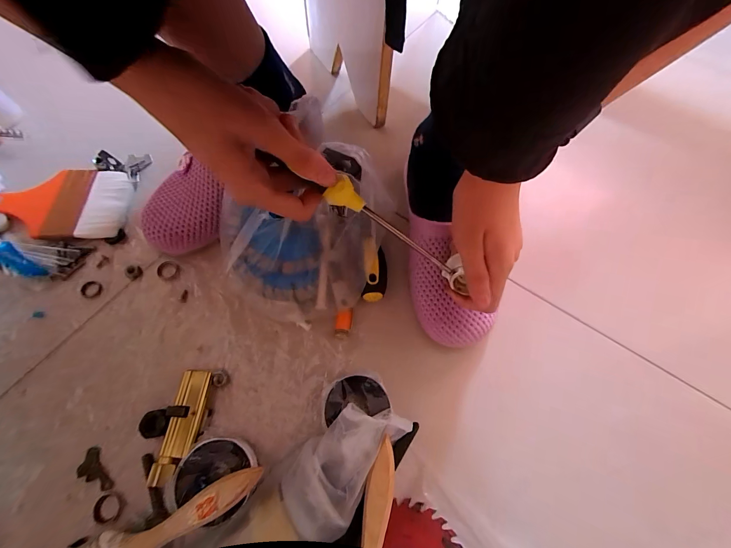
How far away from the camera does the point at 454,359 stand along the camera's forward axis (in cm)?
32.2

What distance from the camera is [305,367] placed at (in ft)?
0.995

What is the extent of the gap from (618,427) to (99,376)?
0.502 metres

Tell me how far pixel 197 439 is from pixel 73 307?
0.193 metres

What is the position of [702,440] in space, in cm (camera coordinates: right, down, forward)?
(32.9, 16.2, 30.5)

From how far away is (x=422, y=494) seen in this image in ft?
0.871

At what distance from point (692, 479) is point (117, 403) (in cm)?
52.8

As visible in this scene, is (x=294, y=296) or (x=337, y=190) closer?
(x=337, y=190)

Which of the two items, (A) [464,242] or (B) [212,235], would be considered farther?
(B) [212,235]

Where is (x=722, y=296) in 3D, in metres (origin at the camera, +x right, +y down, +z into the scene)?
(0.446, 0.029, 0.390)

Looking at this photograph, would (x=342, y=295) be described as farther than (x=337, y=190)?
Yes

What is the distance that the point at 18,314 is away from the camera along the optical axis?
1.012 feet

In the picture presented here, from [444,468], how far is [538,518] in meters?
0.086

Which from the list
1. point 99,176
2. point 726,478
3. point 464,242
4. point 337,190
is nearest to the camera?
point 337,190

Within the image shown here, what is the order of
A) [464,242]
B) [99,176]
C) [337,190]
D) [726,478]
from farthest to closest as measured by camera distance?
[99,176], [726,478], [464,242], [337,190]

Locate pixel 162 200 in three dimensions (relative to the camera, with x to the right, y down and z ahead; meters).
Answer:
(-0.219, -0.079, 0.338)

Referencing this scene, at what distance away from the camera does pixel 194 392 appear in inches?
10.89

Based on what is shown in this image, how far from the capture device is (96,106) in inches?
37.76

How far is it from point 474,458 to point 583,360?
16.0 centimetres

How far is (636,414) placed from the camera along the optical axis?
12.38 inches

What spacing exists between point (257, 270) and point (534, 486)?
0.316 metres

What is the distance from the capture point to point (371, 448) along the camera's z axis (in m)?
0.245

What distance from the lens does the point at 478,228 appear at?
24.8 cm
